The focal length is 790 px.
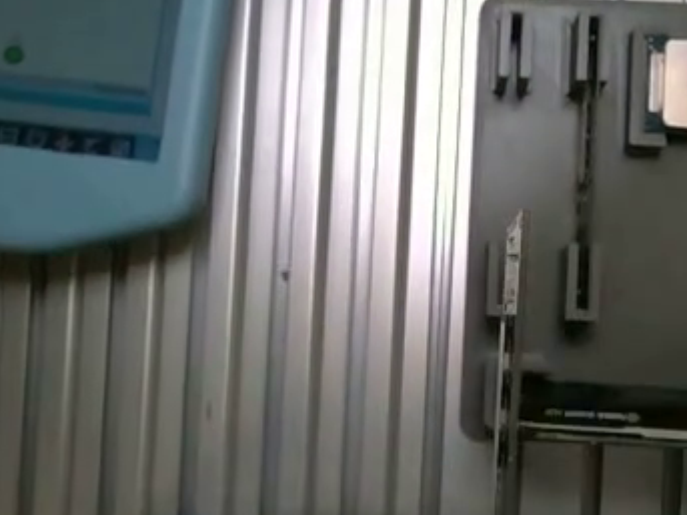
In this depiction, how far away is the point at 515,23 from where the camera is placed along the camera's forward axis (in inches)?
15.06

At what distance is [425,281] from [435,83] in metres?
0.100

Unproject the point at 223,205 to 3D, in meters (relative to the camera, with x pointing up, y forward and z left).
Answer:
(0.025, 0.405, 0.059)

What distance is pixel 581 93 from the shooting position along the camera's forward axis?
379 millimetres

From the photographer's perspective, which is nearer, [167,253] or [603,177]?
[603,177]

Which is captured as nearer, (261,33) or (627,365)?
(627,365)

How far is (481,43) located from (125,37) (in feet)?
0.554

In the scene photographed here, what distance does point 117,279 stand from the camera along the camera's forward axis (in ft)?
1.357

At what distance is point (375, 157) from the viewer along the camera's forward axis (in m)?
0.401

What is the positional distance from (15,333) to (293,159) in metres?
0.164

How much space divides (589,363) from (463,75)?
157 millimetres

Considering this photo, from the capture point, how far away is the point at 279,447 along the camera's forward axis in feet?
1.279

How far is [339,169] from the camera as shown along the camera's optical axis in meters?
0.400

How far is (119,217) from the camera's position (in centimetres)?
37.0

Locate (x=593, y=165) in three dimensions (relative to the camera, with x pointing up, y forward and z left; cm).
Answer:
(4.5, 37.7, -12.2)

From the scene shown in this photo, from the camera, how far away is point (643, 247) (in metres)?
0.371

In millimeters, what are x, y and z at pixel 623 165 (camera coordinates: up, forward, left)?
(45, 376, -137)

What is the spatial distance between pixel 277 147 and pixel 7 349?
169 millimetres

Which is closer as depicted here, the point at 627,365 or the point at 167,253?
the point at 627,365

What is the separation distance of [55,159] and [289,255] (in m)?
0.114

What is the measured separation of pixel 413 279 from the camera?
0.391 meters
